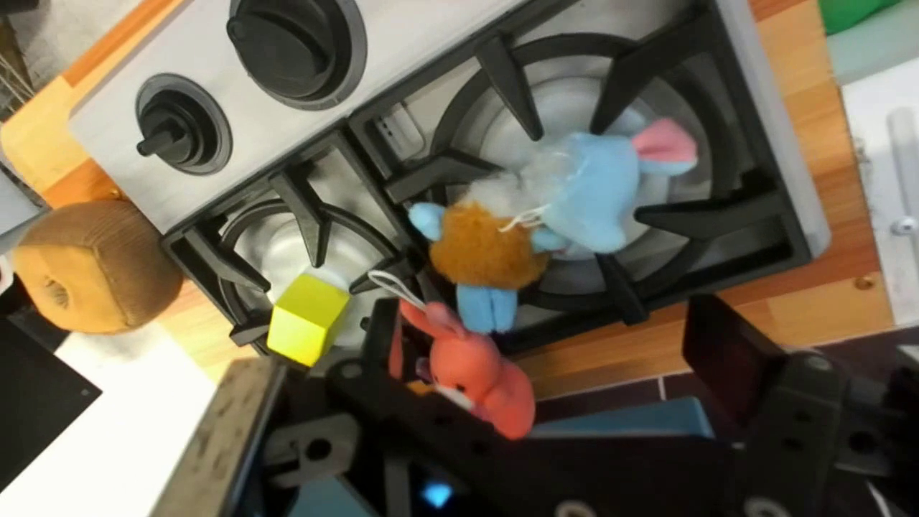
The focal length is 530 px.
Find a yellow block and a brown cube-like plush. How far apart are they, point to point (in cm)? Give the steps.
Yellow block: at (309, 317), depth: about 24.7 cm
Brown cube-like plush: at (101, 266), depth: about 26.2 cm
Offset in the image plane: about 11.0 cm
Depth offset = 26.2 - 24.7 = 1.5 cm
Distance = sqrt(offset in the image plane^2 + depth offset^2) = sqrt(11.0^2 + 1.5^2) = 11.1 cm
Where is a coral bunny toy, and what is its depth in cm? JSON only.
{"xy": [470, 362], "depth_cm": 22.9}
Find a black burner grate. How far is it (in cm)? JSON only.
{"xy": [610, 280], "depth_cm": 21.2}
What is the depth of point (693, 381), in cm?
26.7
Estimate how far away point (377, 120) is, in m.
0.22
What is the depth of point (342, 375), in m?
0.11
